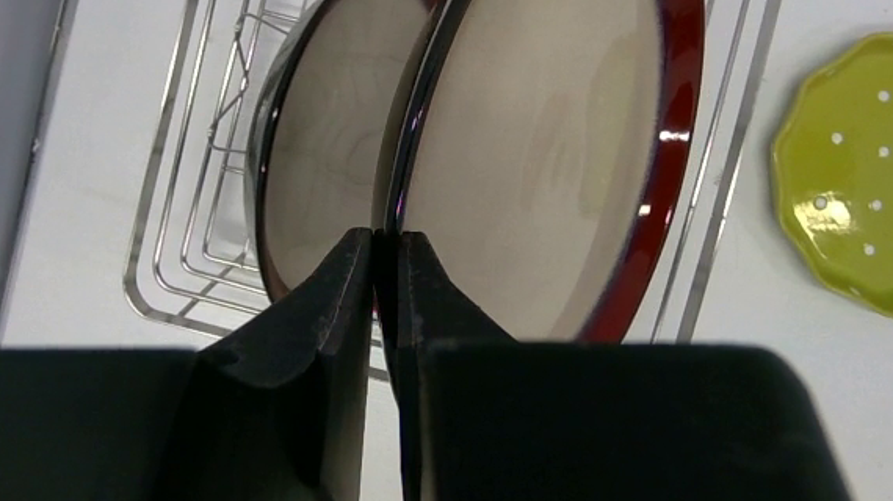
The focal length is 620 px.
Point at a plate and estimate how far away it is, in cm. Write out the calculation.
Pixel: (848, 140)
Edges: (846, 54), (846, 295)
Size in pixels = 295 - 54 = 241 px
Real size ≈ 16.5 cm
Distance = focal length * real size / size in pixels = 620 * 16.5 / 241 = 42.4 cm
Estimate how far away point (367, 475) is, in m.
0.44
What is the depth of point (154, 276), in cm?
44.3
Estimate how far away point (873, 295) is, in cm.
42.1
